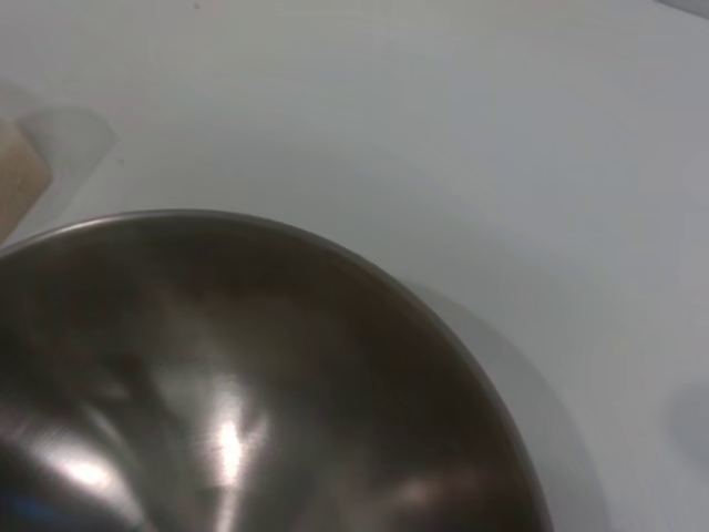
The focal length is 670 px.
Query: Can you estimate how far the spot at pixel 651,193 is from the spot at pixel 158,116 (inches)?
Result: Roughly 9.4 inches.
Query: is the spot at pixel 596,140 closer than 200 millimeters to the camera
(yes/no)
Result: No.
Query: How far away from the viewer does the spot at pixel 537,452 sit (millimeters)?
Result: I'd say 251 millimeters.
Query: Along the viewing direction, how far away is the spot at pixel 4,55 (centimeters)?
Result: Roughly 37.0 centimeters.
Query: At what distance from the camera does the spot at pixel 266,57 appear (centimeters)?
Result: Somewhere near 35.3 centimeters.
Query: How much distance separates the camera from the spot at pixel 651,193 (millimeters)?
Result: The spot at pixel 651,193 sits about 297 millimeters away.
